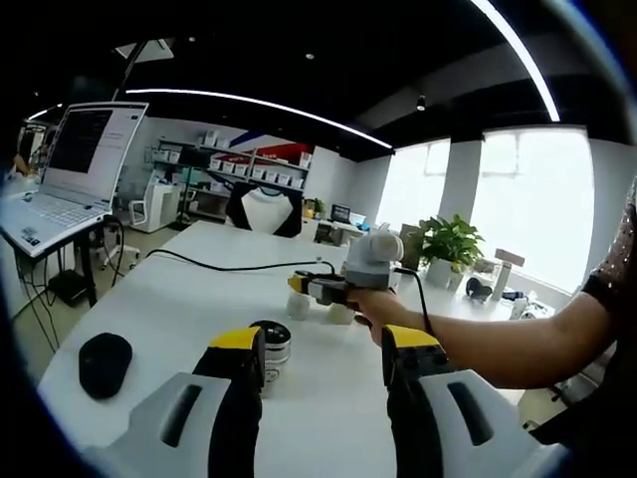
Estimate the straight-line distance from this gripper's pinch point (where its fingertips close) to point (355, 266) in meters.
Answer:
0.156

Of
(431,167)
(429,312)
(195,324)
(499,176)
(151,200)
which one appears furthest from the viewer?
(431,167)

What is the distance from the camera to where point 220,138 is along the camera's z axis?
438.6 centimetres

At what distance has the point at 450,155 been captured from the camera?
2.692 m

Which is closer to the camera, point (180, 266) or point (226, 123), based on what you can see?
point (180, 266)

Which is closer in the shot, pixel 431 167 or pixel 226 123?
pixel 431 167

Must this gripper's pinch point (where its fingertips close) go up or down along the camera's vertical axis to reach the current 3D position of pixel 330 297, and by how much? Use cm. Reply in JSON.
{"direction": "down", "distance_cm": 3.4}

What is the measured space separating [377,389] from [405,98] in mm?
3324

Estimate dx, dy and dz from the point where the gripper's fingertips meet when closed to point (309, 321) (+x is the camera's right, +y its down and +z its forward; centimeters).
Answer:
(-2.9, 11.2, 26.0)

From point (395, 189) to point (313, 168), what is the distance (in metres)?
2.272

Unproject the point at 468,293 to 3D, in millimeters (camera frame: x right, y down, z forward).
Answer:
(714, 279, 841)

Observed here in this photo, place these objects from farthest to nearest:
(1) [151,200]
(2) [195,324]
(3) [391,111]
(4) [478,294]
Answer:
(3) [391,111]
(1) [151,200]
(4) [478,294]
(2) [195,324]

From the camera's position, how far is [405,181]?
12.441 feet

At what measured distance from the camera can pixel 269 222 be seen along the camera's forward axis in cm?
120.8

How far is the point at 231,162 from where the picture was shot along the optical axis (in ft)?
15.015

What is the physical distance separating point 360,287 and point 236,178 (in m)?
5.101

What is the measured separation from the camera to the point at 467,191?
7.789 ft

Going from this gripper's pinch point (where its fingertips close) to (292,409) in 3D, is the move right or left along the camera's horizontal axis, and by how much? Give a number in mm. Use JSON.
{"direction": "left", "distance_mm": 34}

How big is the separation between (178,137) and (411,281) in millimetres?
5840

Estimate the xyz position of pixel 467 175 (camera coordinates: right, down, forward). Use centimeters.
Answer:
(202.4, -87.6, 239.1)

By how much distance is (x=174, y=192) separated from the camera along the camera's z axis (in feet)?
10.007

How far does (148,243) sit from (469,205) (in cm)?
435.4

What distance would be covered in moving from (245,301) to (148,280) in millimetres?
219

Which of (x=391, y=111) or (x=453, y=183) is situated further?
(x=391, y=111)

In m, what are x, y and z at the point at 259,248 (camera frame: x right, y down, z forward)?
(-0.263, 0.044, 0.807)

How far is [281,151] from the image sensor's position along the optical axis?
5006mm

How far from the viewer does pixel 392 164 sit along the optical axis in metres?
4.256
